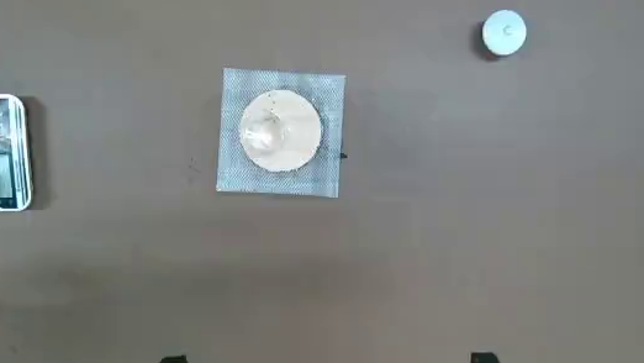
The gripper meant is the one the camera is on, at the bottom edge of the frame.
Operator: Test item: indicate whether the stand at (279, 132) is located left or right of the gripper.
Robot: Going by the photo, left.
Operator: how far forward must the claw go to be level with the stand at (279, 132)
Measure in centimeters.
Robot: Estimated 34.1 cm.
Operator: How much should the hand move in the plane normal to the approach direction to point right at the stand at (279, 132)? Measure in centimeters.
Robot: Shift 7.5 cm to the left and 7.4 cm up.
